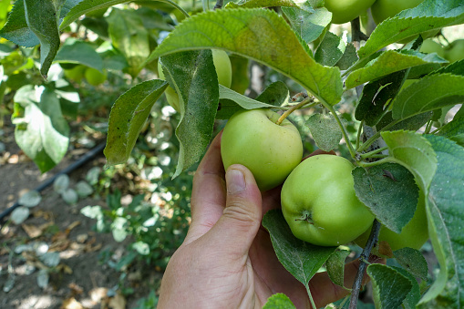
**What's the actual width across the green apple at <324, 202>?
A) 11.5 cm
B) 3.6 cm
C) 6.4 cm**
C

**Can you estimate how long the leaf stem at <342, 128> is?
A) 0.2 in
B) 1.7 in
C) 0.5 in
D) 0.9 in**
B

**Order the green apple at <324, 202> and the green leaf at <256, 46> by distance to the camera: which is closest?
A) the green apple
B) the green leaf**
B

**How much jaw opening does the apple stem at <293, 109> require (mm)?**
4 mm.

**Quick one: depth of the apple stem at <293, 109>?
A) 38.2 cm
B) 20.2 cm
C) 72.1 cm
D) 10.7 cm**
A

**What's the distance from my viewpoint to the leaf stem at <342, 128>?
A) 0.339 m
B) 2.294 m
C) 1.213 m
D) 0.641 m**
A

